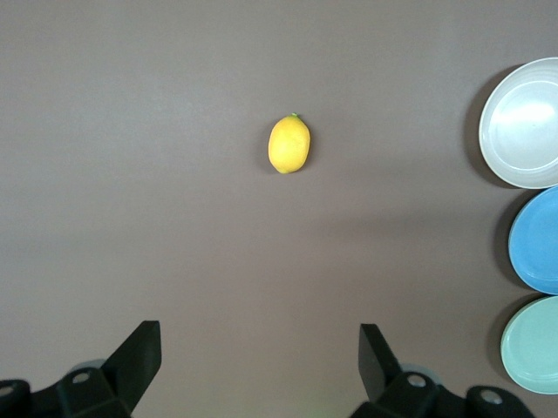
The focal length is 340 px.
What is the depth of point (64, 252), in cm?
60.5
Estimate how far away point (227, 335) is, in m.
0.632
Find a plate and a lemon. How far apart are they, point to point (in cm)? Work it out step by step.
Plate: at (518, 128), depth: about 53.3 cm
Lemon: at (289, 138), depth: about 50.2 cm
Difference in the image plane: about 36.5 cm
Depth difference = 53.3 - 50.2 = 3.1 cm
Total distance = sqrt(difference in the image plane^2 + depth difference^2) = sqrt(36.5^2 + 3.1^2) = 36.6 cm
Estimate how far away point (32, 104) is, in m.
0.551
